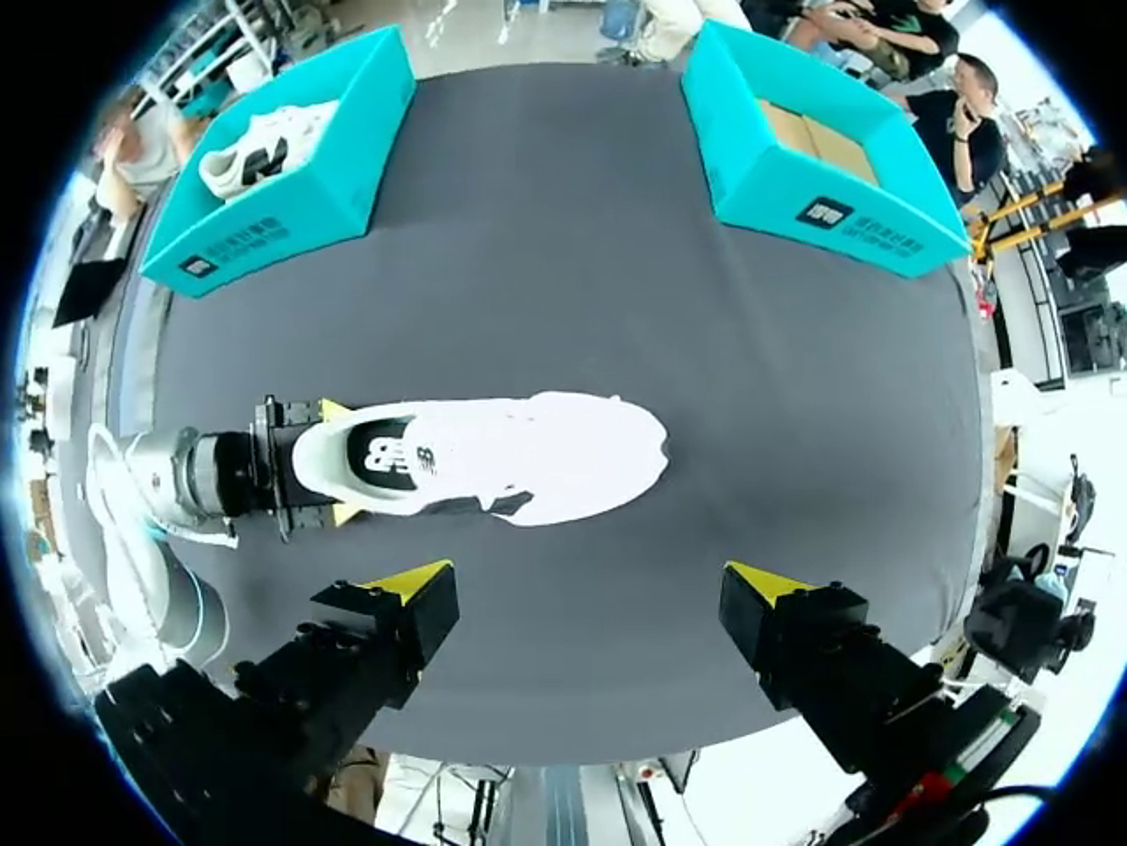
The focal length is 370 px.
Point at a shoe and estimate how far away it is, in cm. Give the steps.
Location: (546, 459)
Edges: (479, 400), (479, 510)
Span in pixels = 510 - 400 = 110 px
Physical span ~ 7.9 cm
Distance from the camera = focal length * physical span / span in pixels = 370 * 7.9 / 110 = 26.6 cm
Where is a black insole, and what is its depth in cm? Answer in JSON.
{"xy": [374, 439], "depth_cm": 27.2}
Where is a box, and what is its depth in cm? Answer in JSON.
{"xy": [847, 184], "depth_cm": 23.0}
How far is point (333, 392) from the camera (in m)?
0.311
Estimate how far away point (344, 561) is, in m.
0.310
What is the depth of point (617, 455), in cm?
27.1
